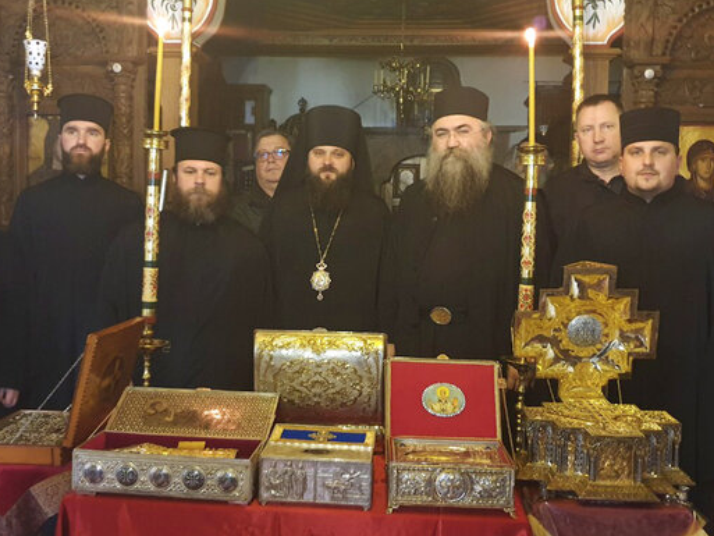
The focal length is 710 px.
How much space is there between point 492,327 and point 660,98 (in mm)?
1700

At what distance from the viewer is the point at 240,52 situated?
5395 millimetres

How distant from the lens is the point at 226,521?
87.4 inches

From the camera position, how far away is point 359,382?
2.81 metres

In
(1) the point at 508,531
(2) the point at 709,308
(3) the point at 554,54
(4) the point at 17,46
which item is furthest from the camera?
(3) the point at 554,54

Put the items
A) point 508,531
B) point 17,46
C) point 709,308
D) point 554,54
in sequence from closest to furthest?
point 508,531 → point 709,308 → point 17,46 → point 554,54

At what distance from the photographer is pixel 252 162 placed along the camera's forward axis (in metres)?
4.81

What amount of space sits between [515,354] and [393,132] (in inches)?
122

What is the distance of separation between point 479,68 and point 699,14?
1907 millimetres

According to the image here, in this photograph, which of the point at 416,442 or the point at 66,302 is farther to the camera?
the point at 66,302

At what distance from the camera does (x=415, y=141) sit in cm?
541

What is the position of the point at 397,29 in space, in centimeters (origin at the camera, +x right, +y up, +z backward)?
(31, 183, -548)

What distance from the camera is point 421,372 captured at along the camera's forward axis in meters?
2.58

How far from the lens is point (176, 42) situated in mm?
4199

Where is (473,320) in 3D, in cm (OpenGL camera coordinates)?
(58, -26, -354)

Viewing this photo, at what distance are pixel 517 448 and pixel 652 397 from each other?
1.31m

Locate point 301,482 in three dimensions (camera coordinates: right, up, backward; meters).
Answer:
(-0.18, -0.67, -2.24)

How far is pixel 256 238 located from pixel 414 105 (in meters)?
2.22

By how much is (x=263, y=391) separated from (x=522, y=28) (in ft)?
12.5

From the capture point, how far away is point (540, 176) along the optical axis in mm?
4746

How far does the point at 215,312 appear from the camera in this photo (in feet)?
11.9

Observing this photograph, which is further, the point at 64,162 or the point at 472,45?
the point at 472,45

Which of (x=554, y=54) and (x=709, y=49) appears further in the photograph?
(x=554, y=54)
